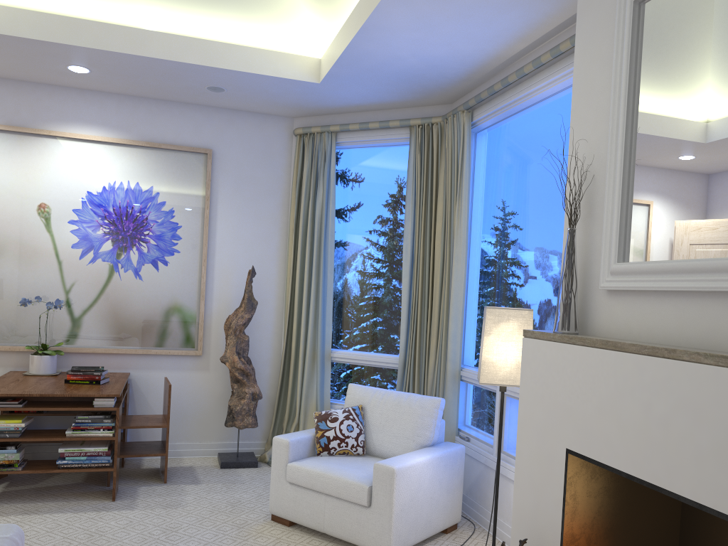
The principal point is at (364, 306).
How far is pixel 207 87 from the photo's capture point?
403 centimetres

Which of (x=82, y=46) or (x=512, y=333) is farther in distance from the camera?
(x=82, y=46)

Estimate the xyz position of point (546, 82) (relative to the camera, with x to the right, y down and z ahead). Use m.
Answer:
(0.88, -1.08, 3.04)

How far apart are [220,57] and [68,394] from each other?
2094 mm

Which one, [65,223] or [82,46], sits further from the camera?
[65,223]

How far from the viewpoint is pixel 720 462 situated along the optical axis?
4.67 feet

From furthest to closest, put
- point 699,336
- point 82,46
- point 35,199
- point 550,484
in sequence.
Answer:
point 35,199 → point 82,46 → point 550,484 → point 699,336

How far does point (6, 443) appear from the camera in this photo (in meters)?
3.44

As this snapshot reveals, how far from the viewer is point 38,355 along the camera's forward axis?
13.1 feet

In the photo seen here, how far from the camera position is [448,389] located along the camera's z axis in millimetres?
3808

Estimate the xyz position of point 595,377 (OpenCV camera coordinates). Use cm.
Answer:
(68, 21, 185)

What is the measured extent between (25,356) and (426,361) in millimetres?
2653

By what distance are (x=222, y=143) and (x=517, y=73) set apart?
2226 millimetres

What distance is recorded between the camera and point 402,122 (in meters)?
4.17

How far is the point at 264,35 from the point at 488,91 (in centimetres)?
141

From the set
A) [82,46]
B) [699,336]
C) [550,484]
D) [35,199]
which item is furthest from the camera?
[35,199]

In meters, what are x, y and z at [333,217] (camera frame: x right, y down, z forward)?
(-0.21, -0.63, 4.47)

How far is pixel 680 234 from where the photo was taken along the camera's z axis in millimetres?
1686

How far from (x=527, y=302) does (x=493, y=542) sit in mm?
1224

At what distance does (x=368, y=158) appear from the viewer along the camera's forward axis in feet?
14.6

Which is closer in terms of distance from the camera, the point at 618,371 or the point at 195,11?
the point at 618,371

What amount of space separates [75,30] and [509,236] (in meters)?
2.63

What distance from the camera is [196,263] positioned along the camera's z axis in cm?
446
